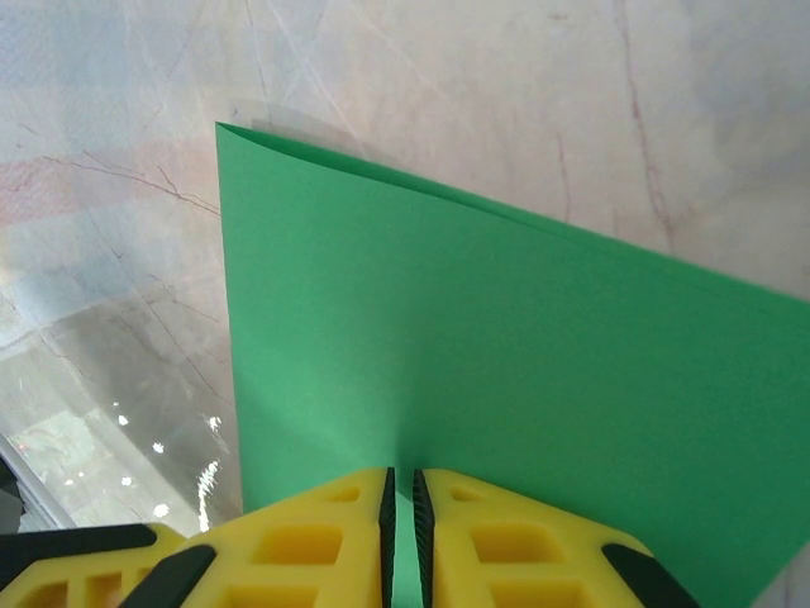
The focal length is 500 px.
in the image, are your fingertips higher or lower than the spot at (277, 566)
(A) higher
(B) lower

(A) higher

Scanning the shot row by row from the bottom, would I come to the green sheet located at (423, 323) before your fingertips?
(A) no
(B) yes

(A) no

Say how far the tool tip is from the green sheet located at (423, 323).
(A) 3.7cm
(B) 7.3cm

(A) 3.7cm

